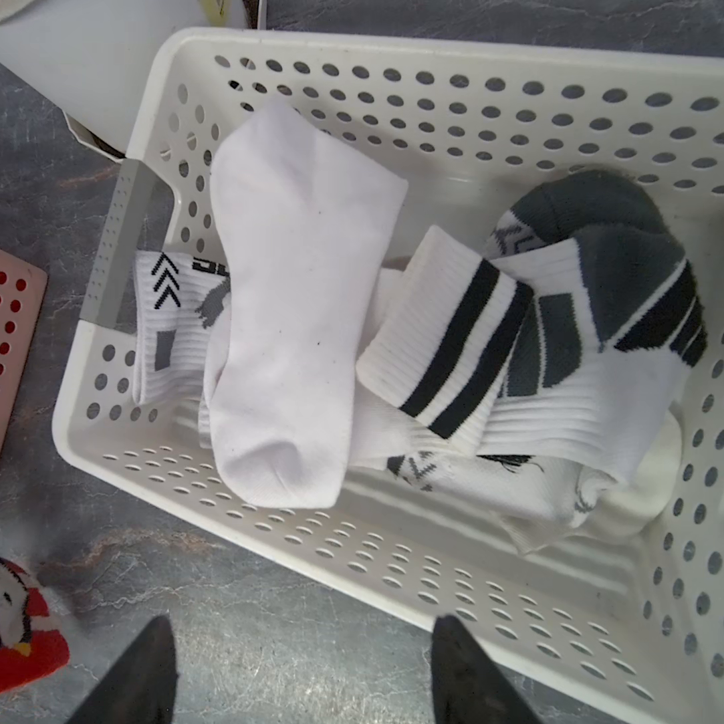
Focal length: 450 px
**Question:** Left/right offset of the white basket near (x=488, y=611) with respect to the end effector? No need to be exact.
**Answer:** 8 cm right

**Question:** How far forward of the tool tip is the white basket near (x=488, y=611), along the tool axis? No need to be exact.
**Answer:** roughly 7 cm

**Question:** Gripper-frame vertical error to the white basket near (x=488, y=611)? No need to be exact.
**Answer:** 7 cm down

